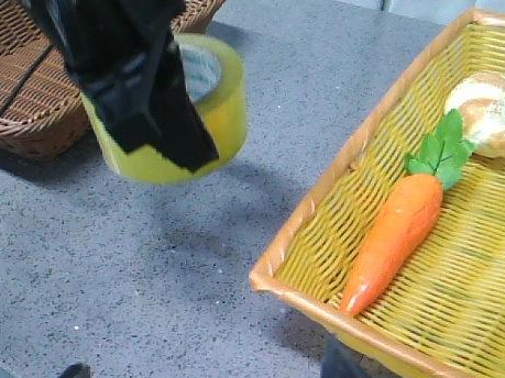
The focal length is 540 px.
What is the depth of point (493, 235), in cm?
41.8
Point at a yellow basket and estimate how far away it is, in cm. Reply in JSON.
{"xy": [461, 324], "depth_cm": 36.3}
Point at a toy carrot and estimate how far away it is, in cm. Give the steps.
Position in the image: (405, 220)
Edges: (385, 202), (431, 228)
Size in the image = √((431 - 385)² + (228 - 202)²) = 53 px
Actual size ≈ 3.7 cm
Distance = focal length · actual size / size in the image = 540 · 3.7 / 53 = 37.7 cm
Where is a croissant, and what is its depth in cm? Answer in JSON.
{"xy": [495, 103], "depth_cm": 44.2}
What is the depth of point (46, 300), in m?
0.401
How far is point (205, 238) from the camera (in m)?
0.437
